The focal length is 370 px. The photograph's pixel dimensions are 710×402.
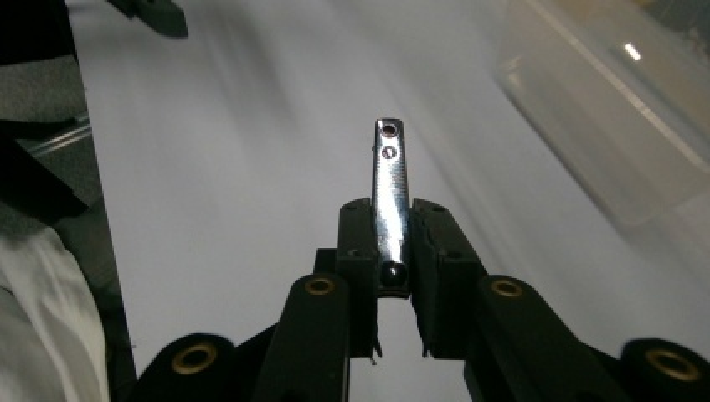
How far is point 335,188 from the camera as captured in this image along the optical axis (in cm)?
22.3

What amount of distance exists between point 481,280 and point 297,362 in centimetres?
3.8

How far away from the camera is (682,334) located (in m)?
0.170

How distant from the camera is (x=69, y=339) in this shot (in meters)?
0.266

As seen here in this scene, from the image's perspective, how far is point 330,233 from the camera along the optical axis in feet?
0.697

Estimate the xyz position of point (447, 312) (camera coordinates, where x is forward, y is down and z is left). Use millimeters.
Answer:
(72, 22, -18)

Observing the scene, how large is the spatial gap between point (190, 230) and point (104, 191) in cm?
7.4

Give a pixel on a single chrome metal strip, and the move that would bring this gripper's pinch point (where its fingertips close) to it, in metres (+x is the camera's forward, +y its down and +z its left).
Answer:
(389, 196), offset (-0.019, -0.008, 0.000)

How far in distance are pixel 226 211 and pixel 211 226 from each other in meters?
0.013

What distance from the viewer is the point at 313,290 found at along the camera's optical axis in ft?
0.225

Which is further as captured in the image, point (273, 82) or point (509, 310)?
point (273, 82)

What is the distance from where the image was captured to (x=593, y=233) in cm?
19.2

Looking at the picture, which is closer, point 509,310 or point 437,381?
point 509,310

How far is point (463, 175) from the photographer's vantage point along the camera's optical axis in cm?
21.5

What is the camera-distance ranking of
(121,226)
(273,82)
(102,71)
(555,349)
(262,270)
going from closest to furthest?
(555,349)
(262,270)
(121,226)
(273,82)
(102,71)

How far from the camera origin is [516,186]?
20.7 centimetres

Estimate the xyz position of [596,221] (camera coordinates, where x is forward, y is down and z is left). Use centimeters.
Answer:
(19.4, 1.1, -13.0)

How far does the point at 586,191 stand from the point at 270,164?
18.7 cm
